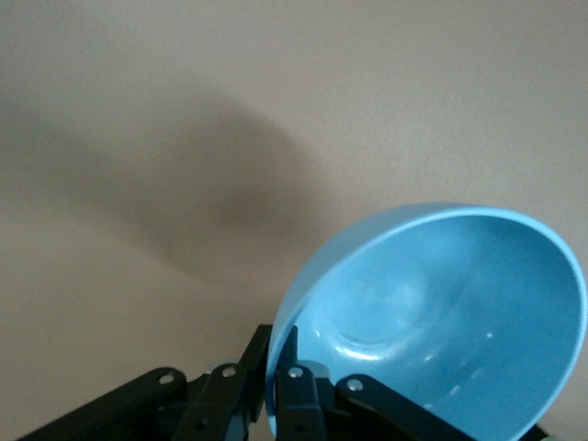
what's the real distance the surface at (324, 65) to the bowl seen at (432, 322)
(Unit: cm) 18.7cm
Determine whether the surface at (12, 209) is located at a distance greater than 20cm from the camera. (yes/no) Yes
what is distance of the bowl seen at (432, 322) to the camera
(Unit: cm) 18.4cm
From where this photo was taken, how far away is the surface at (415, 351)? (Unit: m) 0.186m
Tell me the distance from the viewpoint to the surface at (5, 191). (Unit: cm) 25.5cm
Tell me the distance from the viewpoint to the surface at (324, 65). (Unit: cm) 25.6cm
